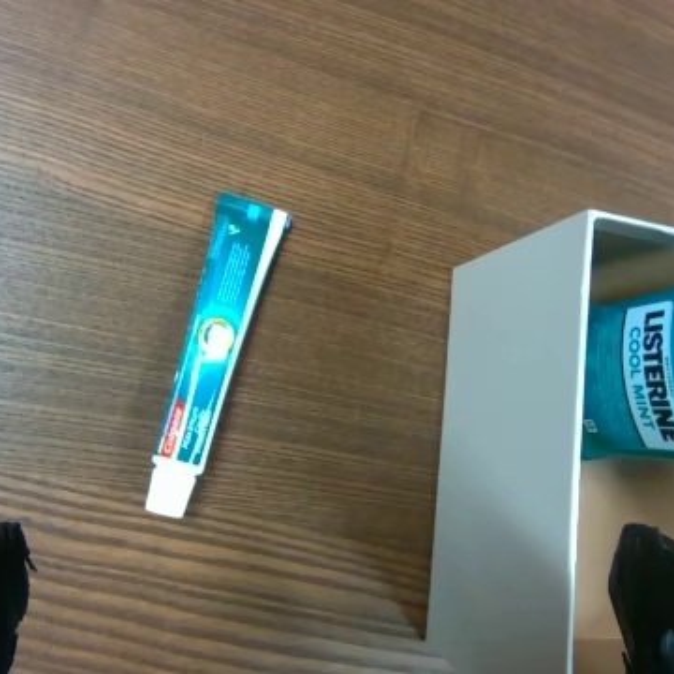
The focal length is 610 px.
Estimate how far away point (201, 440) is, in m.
0.249
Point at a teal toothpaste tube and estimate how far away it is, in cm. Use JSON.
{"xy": [249, 223], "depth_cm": 27.7}
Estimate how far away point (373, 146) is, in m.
0.309
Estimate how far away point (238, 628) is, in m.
0.264
